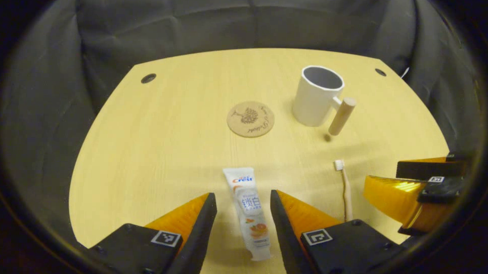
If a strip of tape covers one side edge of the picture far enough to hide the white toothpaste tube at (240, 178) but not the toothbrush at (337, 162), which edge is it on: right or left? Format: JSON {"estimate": "left"}
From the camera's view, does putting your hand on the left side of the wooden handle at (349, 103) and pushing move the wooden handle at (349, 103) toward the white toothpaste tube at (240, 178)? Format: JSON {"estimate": "no"}
